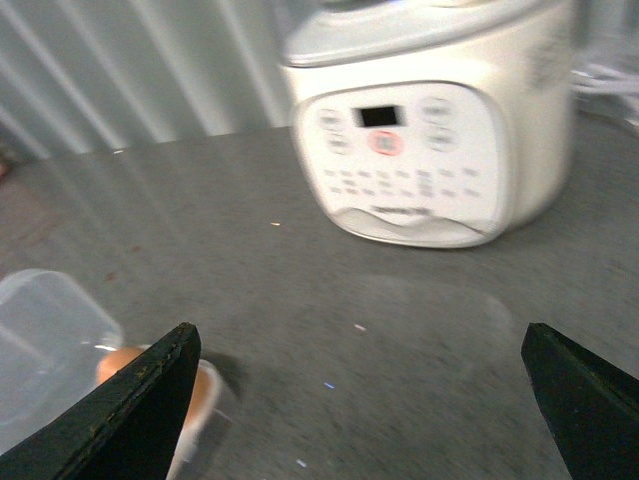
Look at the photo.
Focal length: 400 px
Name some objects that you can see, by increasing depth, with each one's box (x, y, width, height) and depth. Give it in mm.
1. white rice cooker: [271, 0, 304, 248], 246 mm
2. orange and white object: [96, 347, 128, 133], 258 mm

